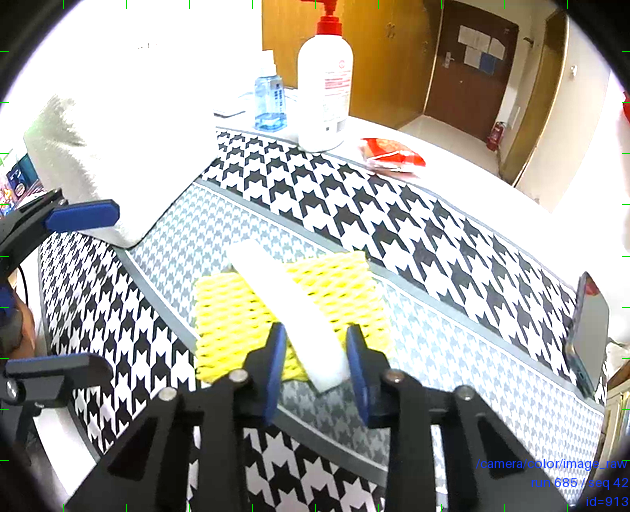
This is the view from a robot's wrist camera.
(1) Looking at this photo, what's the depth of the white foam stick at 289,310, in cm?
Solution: 12.4 centimeters
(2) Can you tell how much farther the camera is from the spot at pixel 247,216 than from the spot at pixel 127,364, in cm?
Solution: 8.3 centimeters
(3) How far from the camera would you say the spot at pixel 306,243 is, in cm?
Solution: 18.2 centimeters
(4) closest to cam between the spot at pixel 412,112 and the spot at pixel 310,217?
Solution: The spot at pixel 310,217
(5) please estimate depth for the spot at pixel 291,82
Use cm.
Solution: 119.0 centimeters
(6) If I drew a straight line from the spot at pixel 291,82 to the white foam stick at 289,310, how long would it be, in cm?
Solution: 160.4 centimeters
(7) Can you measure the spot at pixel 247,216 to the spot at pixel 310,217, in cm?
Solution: 5.4 centimeters
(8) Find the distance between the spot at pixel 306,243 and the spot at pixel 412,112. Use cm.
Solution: 314.7 centimeters
